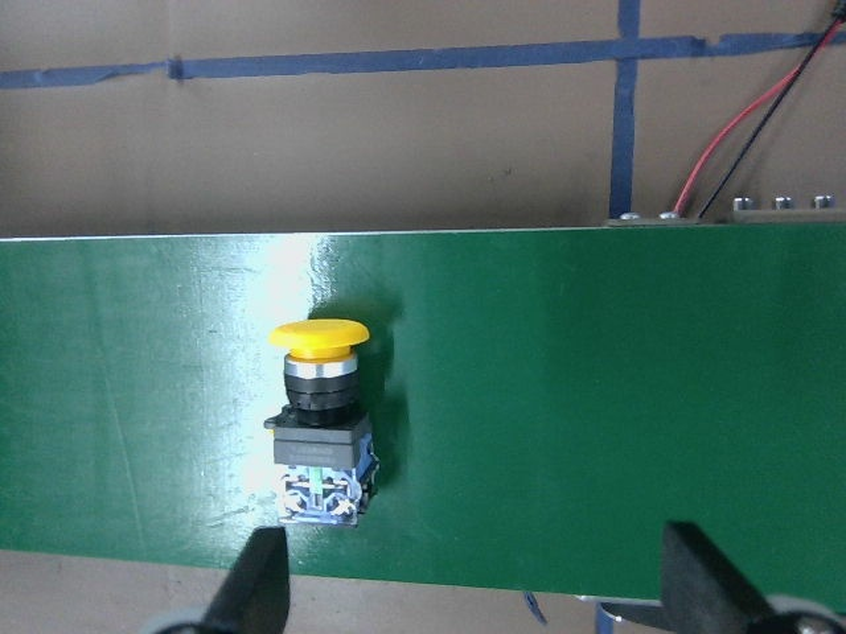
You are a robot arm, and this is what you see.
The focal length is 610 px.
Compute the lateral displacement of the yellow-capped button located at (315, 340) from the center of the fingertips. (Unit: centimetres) 5.5 centimetres left
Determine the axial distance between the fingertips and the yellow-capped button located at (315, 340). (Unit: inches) About 3.4 inches
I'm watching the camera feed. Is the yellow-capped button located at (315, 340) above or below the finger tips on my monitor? Above
